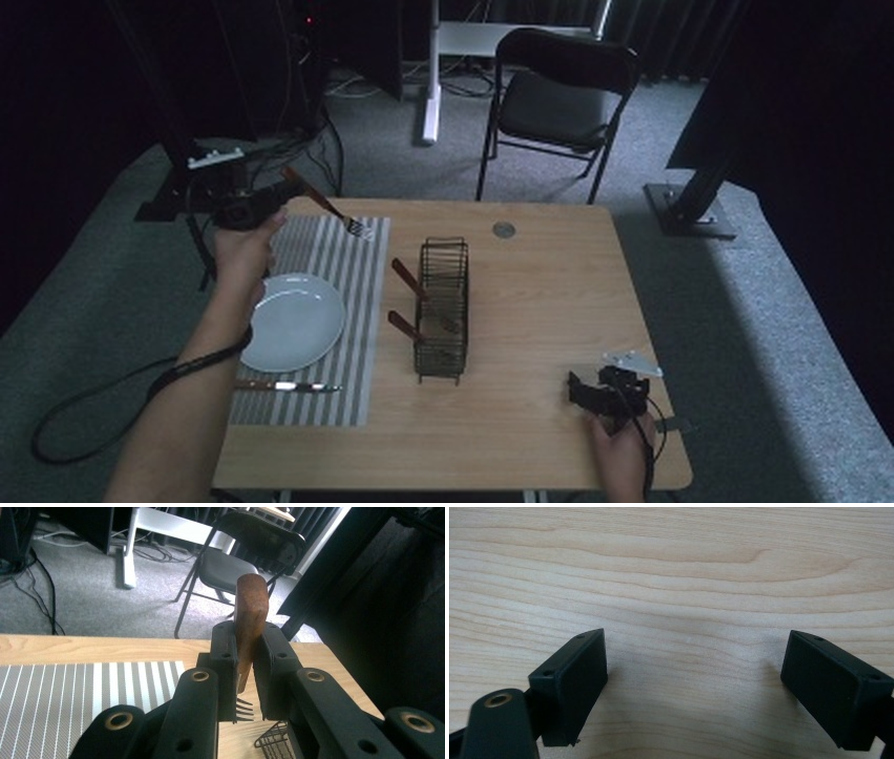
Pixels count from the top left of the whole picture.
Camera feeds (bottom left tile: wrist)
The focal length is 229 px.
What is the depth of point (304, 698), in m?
0.064
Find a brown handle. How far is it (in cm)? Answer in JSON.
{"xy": [251, 619], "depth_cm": 8.6}
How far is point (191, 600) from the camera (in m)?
1.635
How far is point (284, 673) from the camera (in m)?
0.076
